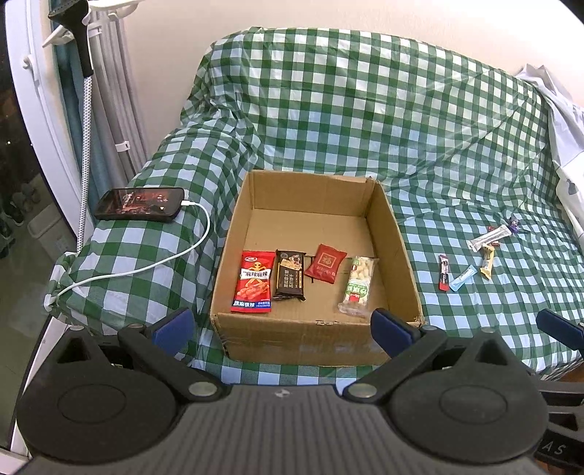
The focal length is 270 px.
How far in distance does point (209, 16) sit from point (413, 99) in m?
0.703

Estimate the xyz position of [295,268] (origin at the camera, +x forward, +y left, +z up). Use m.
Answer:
(0.477, -0.021, -0.041)

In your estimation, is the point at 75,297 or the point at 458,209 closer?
the point at 75,297

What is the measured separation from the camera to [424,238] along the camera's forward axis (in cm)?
59.5

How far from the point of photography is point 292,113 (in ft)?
2.293

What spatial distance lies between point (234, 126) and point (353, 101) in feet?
1.109

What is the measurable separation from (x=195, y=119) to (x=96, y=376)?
0.749 m

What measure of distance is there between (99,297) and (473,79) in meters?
1.045

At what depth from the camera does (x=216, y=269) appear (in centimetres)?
51.9

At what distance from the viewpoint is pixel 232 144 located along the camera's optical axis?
65.3 cm

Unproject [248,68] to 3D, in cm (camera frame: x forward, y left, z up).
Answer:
(63.3, 9.7, 48.5)

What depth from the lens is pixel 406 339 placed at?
0.095m

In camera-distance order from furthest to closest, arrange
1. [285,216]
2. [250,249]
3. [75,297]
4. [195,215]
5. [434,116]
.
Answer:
[434,116] → [285,216] → [250,249] → [195,215] → [75,297]

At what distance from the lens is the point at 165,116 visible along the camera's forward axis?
0.915 meters

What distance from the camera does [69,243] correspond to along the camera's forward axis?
3.084 ft

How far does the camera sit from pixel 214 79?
0.650m

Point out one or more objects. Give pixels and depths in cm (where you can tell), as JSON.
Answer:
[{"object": "dark brown bar", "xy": [290, 274], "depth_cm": 46.5}, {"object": "red spicy strip pack", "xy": [254, 281], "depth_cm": 46.1}, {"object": "small red packet", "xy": [325, 263], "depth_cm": 49.4}, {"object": "clear peanut pack", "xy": [358, 281]}, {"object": "black phone", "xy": [140, 199], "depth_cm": 40.8}, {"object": "white charging cable", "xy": [176, 255]}]

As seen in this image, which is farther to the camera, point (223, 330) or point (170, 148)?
point (170, 148)
